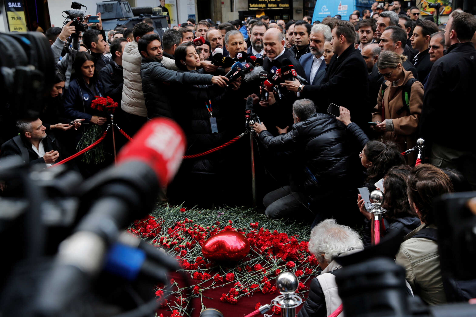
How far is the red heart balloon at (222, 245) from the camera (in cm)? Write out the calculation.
Endpoints: (201, 246), (249, 246)
True size ≈ 36.5 cm
Size in the image = 249 - 201 = 48 px
Focal length ≈ 450 px
Depth = focal length * true size / size in the image = 450 * 36.5 / 48 = 342.2 cm
